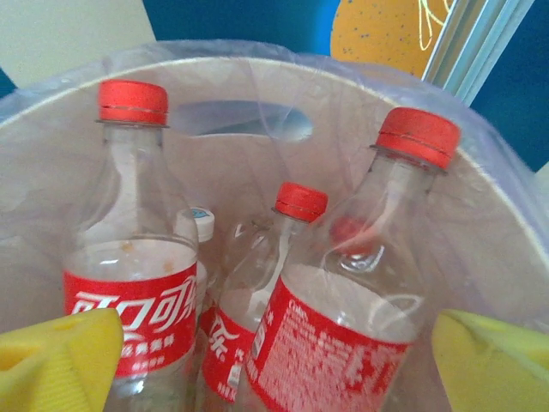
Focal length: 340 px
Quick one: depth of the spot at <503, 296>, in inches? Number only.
5.0
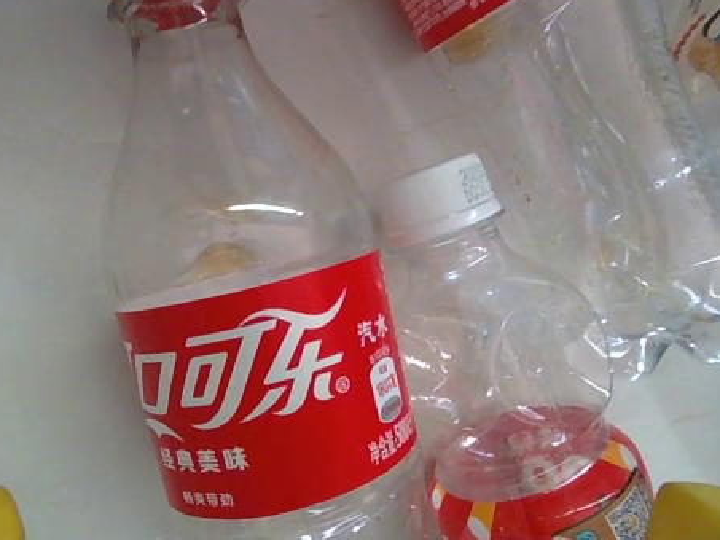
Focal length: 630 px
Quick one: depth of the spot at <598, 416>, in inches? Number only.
6.5
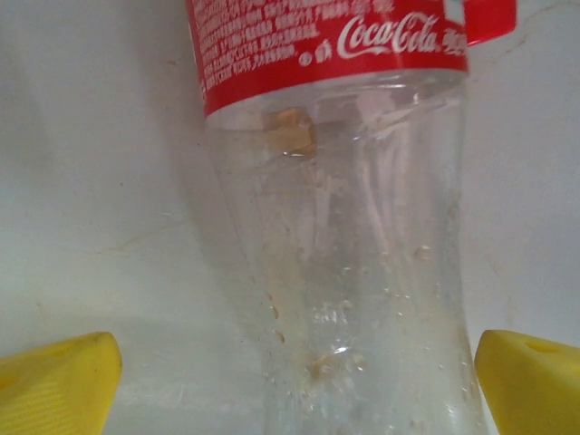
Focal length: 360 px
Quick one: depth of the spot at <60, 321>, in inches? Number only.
4.0
